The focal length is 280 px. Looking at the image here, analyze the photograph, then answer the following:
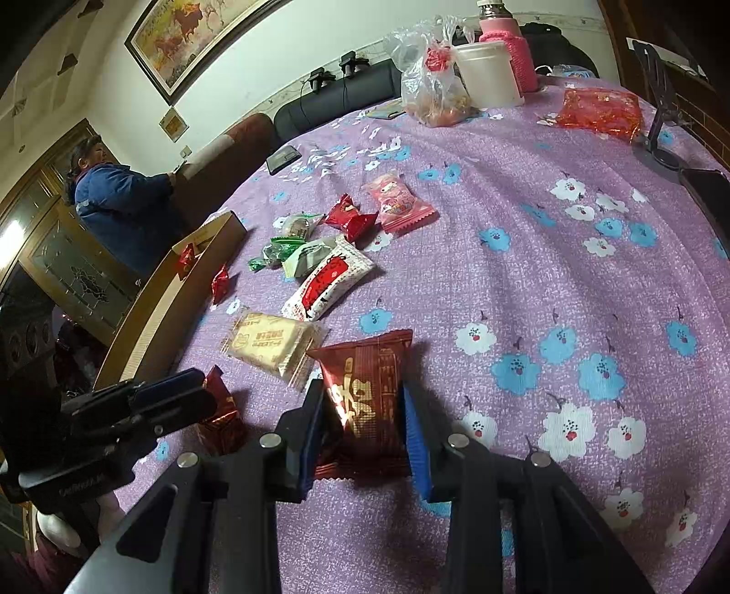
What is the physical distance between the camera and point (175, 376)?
157mm

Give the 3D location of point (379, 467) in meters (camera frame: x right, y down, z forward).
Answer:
(0.008, 0.062, 0.103)

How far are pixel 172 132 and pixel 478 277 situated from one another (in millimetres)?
2930

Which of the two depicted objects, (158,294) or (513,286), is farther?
(158,294)

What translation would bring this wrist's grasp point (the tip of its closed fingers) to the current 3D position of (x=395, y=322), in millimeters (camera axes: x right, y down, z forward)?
(19, -33, 28)

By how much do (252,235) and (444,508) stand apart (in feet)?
1.19

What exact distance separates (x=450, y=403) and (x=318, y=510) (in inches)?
3.17

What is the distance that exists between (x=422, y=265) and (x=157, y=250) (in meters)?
1.25

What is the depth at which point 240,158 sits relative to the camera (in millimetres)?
1407

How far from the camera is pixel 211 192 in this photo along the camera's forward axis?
4.222ft

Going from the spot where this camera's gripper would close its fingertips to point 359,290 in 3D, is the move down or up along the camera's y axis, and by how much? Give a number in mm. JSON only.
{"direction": "up", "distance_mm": 53}

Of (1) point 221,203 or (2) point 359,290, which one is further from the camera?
(1) point 221,203

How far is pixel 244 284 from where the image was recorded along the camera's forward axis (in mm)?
270

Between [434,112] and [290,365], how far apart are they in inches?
13.93

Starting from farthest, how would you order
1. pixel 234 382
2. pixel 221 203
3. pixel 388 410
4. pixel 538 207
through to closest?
pixel 221 203
pixel 234 382
pixel 538 207
pixel 388 410

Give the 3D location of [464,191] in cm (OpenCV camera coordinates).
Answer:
(8.3, -9.8, 19.6)

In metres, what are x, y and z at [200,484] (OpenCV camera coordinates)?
(-0.043, 0.045, 0.057)

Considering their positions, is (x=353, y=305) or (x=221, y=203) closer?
(x=353, y=305)

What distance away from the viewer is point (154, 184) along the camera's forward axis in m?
0.85

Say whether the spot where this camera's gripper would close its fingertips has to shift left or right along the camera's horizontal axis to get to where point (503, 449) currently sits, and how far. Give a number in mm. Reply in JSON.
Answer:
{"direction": "right", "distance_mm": 57}

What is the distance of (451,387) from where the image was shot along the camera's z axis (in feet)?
0.40

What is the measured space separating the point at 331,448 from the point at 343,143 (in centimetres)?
49.1

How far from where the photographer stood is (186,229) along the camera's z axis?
113.1 centimetres

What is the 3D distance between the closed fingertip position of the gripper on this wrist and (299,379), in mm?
51

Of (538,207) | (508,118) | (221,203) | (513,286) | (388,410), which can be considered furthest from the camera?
(221,203)

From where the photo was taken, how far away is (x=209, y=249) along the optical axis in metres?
0.30

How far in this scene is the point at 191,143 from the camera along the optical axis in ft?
6.09
